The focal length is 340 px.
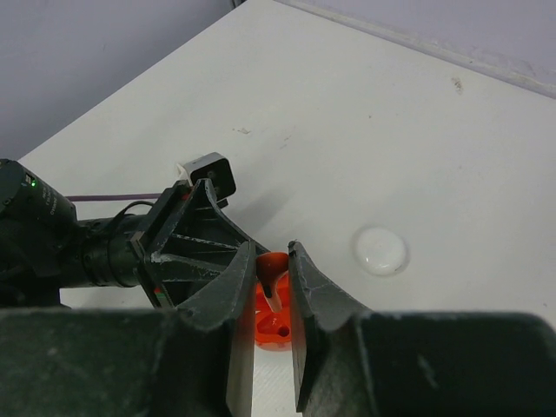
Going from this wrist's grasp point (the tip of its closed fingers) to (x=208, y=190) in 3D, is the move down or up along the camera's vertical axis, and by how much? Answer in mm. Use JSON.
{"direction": "up", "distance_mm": 32}

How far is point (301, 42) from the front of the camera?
0.560m

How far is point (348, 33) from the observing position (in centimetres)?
54.8

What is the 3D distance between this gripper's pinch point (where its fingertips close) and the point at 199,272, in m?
0.076

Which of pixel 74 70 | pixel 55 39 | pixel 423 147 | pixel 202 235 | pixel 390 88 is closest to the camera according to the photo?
pixel 202 235

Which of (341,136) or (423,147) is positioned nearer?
(423,147)

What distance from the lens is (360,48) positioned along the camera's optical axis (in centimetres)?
52.3

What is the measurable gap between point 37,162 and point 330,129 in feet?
1.491

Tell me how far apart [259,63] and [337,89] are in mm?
149

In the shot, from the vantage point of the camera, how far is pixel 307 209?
1.276ft

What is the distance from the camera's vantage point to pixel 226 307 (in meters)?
0.077

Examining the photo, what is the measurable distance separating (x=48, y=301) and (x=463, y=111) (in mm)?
485

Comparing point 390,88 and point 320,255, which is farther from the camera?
point 390,88

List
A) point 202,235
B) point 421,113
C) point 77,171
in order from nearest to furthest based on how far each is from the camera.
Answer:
point 202,235
point 421,113
point 77,171

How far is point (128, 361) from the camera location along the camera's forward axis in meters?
0.031

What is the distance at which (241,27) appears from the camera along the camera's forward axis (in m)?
0.620

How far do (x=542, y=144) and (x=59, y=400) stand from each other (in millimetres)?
477

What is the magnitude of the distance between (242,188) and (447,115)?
0.897 ft

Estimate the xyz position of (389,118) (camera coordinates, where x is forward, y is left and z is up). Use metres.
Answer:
(0.438, -0.145, 0.118)

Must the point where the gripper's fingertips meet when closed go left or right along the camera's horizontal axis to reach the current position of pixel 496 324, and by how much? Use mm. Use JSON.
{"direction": "right", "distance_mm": 23}

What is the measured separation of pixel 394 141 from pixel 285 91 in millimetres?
182

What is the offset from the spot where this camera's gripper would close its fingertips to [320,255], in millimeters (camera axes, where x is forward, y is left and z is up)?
(207, -46, -32)

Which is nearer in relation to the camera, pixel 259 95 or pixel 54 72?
pixel 259 95

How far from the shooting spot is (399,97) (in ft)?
1.489

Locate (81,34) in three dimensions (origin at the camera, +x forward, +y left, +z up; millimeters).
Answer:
(550, 323, 288)

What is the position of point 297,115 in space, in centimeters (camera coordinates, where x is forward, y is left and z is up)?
(47.2, -2.7, 13.0)

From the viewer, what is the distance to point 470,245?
0.333 m
